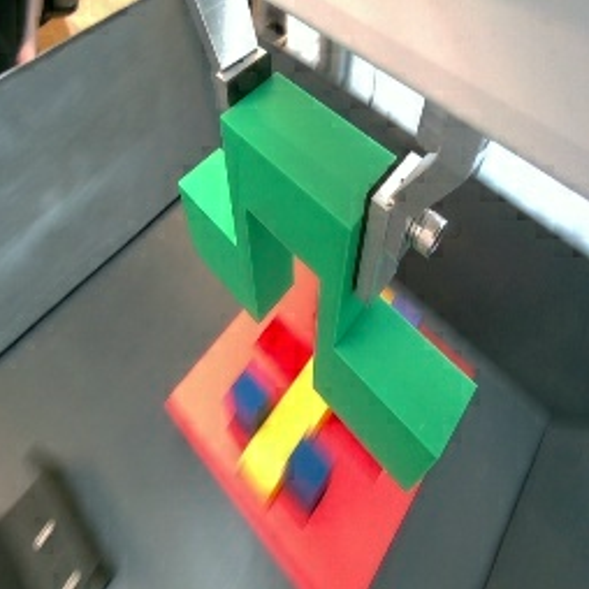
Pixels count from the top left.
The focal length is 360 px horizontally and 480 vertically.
Compute the depth of the surface at (175, 168) in camera coordinates. (Unit: inches) Answer: 22.1 inches.
For this image, determine the depth of the surface at (110, 200). (Unit: inches) Answer: 20.2 inches.
I'm trying to figure out if the surface at (228, 82) or the surface at (418, 351) is closer to the camera. Which? Answer: The surface at (228, 82).
Could you estimate how far the surface at (381, 304) is from the camera? (Unit: inches) Answer: 6.4 inches.
How far off is the surface at (297, 137) from whoever took this picture? (Unit: inches) Answer: 5.1 inches.
Looking at this photo, what's the depth of the surface at (198, 360)? (Unit: inches) Answer: 17.7 inches.
